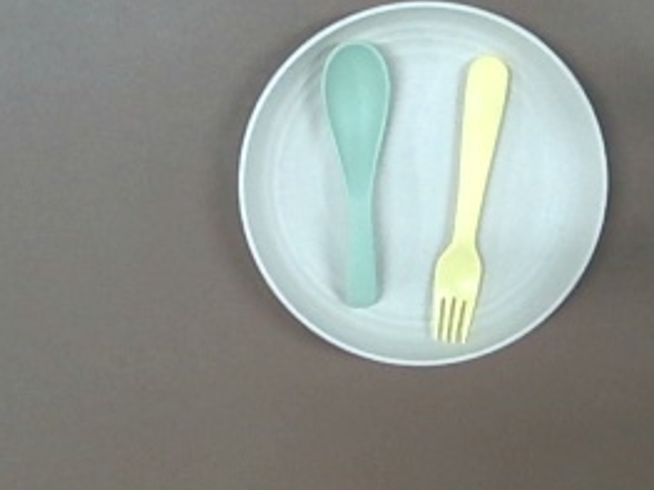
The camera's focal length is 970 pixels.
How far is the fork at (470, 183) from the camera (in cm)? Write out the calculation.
Actual span ≈ 16.4 cm
Edges: (448, 343), (489, 54)
Span in pixels = √((489 - 448)² + (343 - 54)²) = 292 px
Distance = focal length · actual span / span in pixels = 970 · 16.4 / 292 = 54.5 cm
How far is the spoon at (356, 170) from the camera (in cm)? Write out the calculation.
Actual span ≈ 14.8 cm
Edges: (356, 43), (356, 307)
Span in pixels = 307 - 43 = 264 px
Distance = focal length · actual span / span in pixels = 970 · 14.8 / 264 = 54.4 cm
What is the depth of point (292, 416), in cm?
57.0
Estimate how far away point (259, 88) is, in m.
0.530
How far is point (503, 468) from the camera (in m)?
0.584
